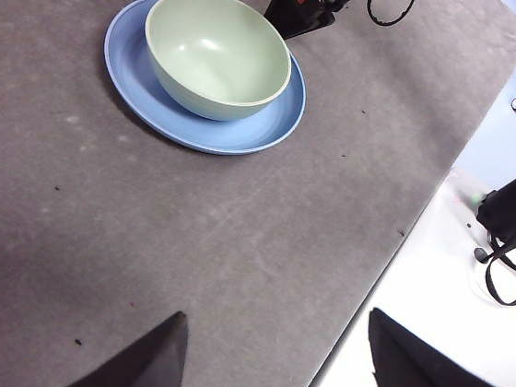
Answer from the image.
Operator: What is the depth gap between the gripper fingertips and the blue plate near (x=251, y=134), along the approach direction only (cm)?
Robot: 33.0 centimetres
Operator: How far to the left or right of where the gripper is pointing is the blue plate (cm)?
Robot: left: 3.0 centimetres
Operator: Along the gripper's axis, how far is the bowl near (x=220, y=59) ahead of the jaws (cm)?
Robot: 38.8 centimetres
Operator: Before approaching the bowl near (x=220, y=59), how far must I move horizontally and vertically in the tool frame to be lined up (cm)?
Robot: left: 6.6 centimetres, up: 7.7 centimetres
